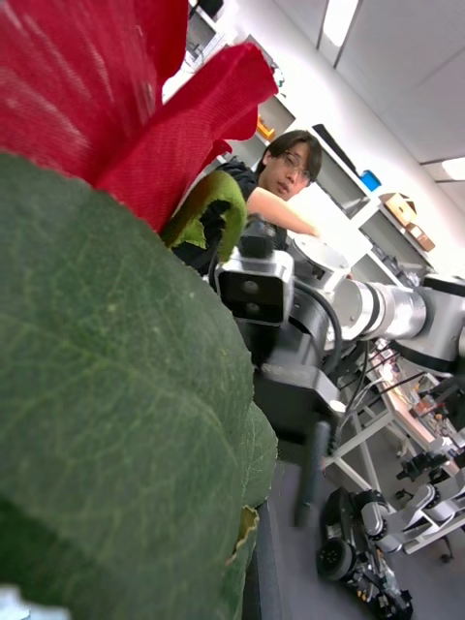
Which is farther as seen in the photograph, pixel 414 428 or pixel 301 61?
pixel 301 61

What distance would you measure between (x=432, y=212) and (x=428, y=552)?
4019 mm

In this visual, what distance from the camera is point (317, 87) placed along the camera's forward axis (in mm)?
5038

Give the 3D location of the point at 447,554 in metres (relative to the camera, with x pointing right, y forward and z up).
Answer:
(1.921, 3.332, -2.172)

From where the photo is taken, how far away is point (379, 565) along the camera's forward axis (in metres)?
2.058

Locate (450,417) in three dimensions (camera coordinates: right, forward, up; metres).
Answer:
(1.652, 2.823, -0.802)

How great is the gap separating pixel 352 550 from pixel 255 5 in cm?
603.9

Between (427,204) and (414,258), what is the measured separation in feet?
2.484

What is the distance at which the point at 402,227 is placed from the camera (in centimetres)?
486.5

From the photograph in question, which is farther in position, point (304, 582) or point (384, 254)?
point (384, 254)

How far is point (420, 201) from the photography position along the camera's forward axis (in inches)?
199.87

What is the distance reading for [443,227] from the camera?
200.25 inches

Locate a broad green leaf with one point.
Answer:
(116, 407)

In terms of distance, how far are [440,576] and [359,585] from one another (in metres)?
1.484

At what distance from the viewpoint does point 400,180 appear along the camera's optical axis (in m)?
5.079

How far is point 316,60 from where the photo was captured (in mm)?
4981

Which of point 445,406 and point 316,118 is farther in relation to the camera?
point 316,118

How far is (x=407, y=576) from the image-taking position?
2548 mm
